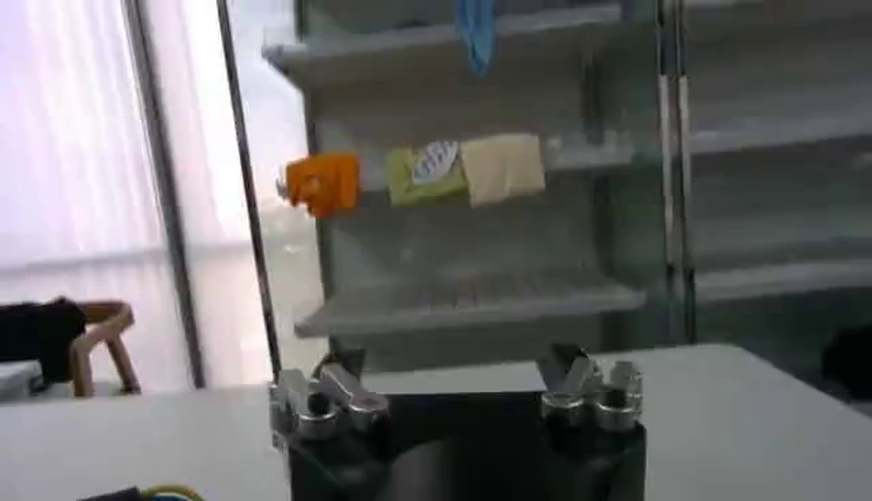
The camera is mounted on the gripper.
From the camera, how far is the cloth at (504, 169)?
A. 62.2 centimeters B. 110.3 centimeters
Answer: B.
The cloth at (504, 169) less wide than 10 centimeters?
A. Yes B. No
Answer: B.
